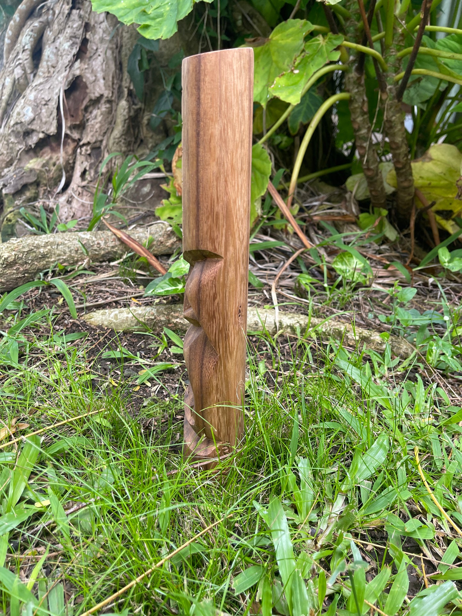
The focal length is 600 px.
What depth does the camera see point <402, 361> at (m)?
0.583 meters.
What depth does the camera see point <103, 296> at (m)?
0.653 meters.
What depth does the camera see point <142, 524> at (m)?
0.400 meters.
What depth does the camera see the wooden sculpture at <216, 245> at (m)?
0.397 meters.
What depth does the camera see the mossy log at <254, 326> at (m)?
0.608 meters.
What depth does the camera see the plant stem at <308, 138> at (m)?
0.716 meters.
